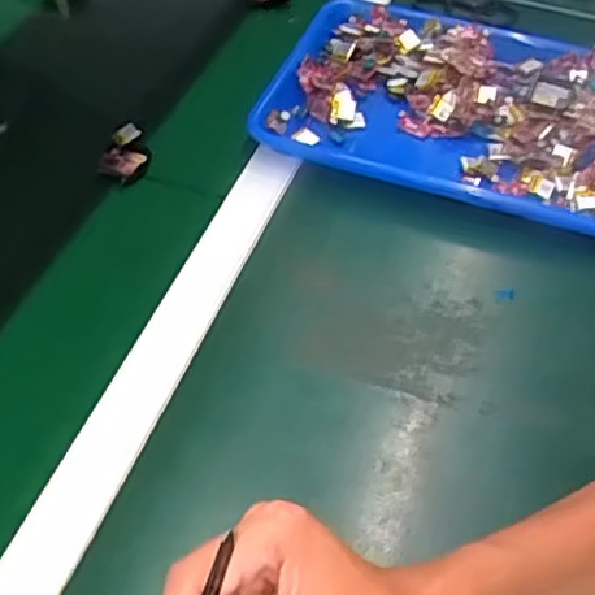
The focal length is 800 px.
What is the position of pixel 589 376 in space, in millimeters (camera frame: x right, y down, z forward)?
(196, 53, 532)

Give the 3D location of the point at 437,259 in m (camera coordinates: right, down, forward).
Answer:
(0.108, -0.030, 0.613)

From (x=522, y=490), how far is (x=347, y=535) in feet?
0.359

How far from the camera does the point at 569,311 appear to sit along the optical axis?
1.873ft

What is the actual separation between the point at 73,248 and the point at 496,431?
0.325 meters

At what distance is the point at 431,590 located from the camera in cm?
35.6

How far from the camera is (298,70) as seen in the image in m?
0.721

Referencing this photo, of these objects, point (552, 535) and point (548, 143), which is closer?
point (552, 535)

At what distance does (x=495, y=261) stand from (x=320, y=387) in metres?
0.181

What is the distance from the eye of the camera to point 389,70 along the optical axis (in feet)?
2.416

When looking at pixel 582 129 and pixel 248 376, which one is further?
pixel 582 129

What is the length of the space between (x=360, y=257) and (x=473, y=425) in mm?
169

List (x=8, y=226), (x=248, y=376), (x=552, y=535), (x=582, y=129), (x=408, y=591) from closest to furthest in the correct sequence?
(x=408, y=591)
(x=552, y=535)
(x=248, y=376)
(x=582, y=129)
(x=8, y=226)

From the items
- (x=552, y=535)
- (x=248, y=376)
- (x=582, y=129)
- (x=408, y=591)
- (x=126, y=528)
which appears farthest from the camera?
(x=582, y=129)

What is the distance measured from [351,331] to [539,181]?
0.220 m

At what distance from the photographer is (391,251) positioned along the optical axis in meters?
0.625

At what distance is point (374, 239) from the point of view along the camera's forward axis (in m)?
0.641

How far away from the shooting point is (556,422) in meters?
0.511

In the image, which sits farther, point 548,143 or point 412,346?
point 548,143

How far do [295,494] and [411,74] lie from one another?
0.423 meters

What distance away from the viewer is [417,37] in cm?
75.9

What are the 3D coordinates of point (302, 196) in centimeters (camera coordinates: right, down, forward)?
(0.4, -8.5, 67.3)

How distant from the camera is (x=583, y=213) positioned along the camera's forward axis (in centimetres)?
60.9
